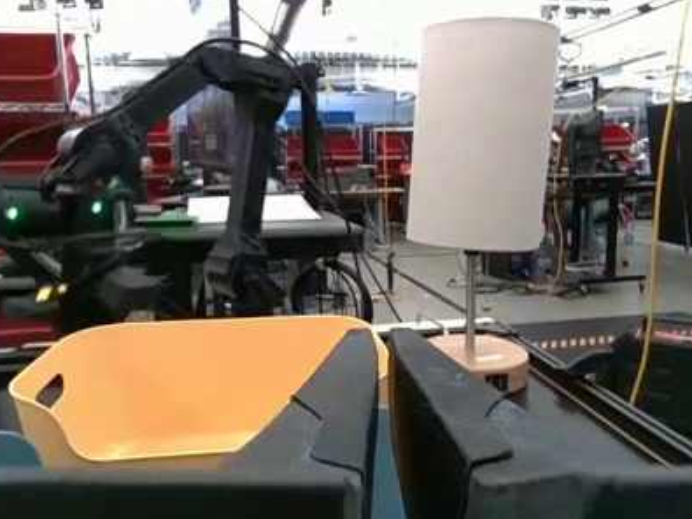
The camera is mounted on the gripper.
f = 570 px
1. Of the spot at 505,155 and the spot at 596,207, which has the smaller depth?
spot at 505,155
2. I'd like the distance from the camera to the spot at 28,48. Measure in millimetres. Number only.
2331
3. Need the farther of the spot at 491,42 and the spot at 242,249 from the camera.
spot at 242,249
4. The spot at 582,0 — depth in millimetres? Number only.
5095
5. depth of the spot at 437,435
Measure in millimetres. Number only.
71
